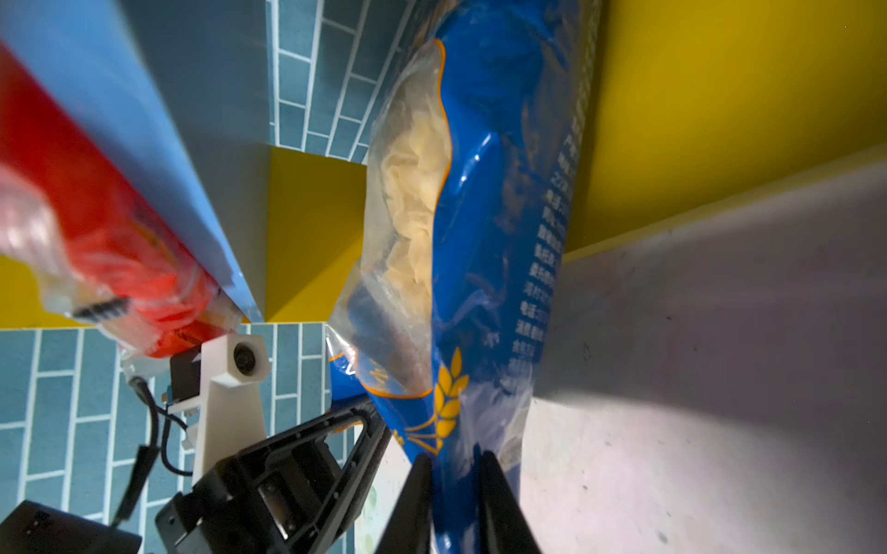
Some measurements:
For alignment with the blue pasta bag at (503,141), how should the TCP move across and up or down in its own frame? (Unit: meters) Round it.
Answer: Right: 0.02 meters / up: 0.08 meters.
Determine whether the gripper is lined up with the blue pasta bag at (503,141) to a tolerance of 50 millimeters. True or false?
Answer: False.
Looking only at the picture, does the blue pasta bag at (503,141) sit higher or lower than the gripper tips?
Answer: Higher.
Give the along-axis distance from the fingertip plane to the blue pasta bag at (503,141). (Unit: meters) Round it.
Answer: About 0.03 meters.
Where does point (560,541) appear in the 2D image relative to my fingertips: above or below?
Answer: Below.
